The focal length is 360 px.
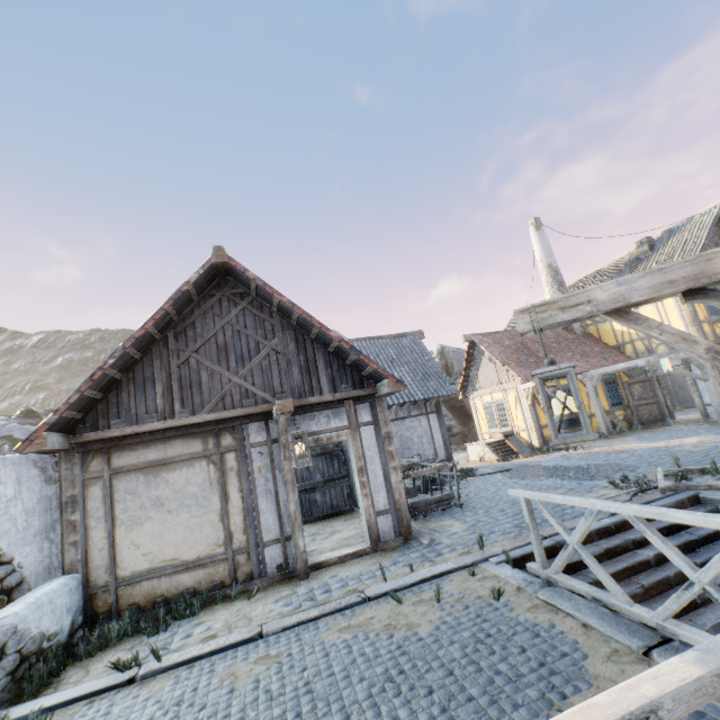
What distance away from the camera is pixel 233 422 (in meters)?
6.80

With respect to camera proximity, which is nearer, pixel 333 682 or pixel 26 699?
pixel 333 682

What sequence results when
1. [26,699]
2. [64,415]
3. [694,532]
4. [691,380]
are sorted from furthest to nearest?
[691,380]
[694,532]
[64,415]
[26,699]

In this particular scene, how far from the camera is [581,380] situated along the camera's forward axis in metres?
16.3

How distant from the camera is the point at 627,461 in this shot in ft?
34.0

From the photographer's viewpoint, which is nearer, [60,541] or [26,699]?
[26,699]

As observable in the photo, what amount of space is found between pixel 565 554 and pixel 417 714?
231 centimetres

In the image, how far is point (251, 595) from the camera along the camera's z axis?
587 cm

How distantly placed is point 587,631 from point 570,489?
5804mm

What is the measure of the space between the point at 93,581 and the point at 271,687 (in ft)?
13.1

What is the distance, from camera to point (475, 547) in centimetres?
622

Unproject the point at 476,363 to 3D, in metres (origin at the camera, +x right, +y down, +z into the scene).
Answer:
(5.91, 0.20, 18.28)

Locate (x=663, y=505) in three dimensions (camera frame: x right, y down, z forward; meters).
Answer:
(5.41, 2.60, 6.43)

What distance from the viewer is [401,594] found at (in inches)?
198

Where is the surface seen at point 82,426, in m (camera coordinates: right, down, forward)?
(-4.58, 1.11, 5.95)

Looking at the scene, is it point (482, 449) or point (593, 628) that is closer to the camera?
point (593, 628)

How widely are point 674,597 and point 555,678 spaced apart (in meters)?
1.21

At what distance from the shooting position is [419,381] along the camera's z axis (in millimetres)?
13523

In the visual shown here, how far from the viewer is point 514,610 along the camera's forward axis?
13.5 feet

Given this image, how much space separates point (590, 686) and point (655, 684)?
2158 mm

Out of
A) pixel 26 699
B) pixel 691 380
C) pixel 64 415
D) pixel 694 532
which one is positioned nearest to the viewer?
pixel 26 699

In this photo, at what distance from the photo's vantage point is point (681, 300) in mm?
2434

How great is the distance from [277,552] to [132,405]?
3.66 m
